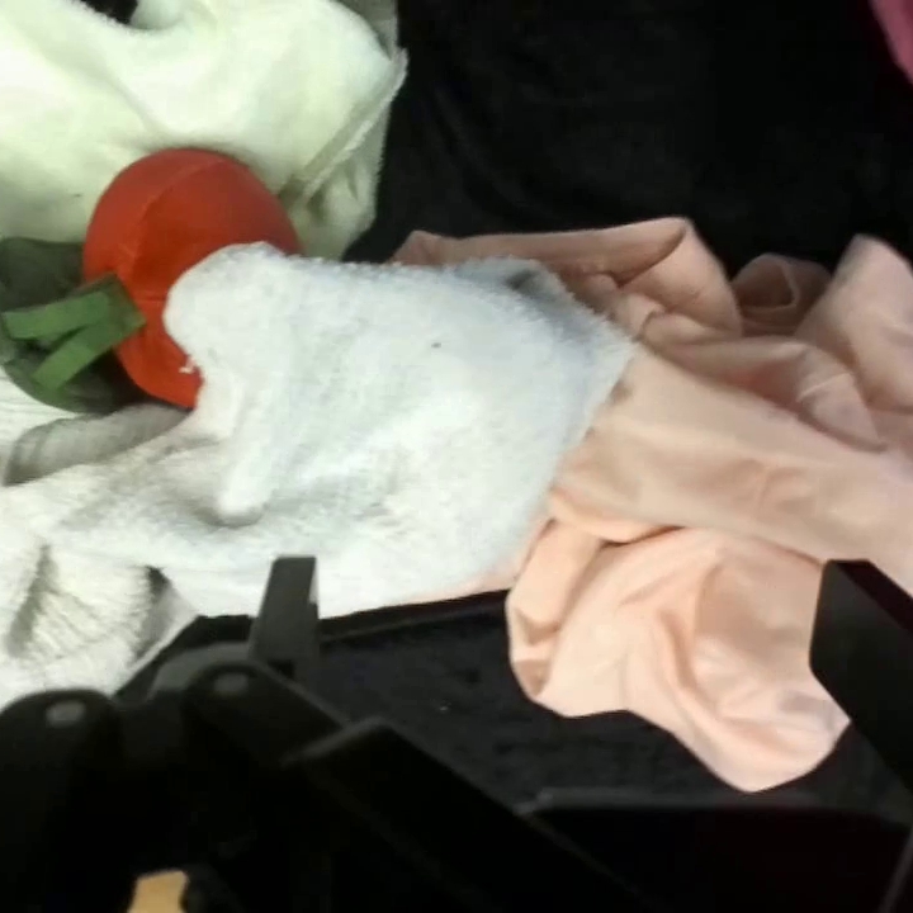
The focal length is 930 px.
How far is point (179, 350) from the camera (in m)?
0.29
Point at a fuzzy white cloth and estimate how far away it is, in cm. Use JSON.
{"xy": [387, 420], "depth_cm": 28.6}
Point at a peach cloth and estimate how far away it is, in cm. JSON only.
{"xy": [799, 441], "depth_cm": 27.7}
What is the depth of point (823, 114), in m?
0.31
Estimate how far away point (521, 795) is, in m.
0.48
